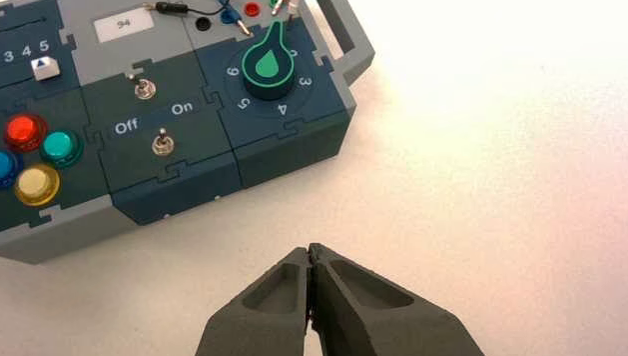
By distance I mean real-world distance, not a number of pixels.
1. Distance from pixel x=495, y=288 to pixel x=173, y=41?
14.4 inches
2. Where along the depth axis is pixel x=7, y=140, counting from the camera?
12.4 inches
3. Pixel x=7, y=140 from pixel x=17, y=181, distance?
1.5 inches
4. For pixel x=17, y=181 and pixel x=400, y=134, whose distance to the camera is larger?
Pixel x=400, y=134
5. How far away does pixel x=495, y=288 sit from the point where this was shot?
15.9 inches
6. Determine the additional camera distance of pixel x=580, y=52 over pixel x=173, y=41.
5.3 inches
